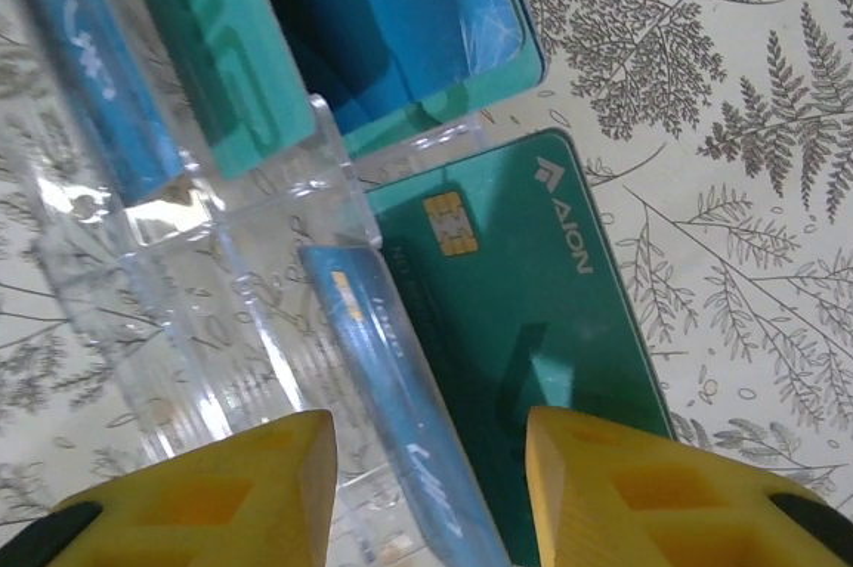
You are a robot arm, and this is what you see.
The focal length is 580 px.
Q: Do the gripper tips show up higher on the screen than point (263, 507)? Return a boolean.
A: True.
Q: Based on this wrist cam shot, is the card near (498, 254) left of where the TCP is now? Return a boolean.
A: False
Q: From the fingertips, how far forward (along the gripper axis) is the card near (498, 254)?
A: In the gripper's forward direction, the gap from the tips to the card near (498, 254) measures 1.3 centimeters.
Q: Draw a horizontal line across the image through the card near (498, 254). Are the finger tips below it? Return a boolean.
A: True.
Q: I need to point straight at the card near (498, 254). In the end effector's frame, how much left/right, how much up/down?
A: In gripper coordinates, pointing the fingers straight at the card near (498, 254) calls for a shift of 1.1 centimeters right and 2.6 centimeters up.
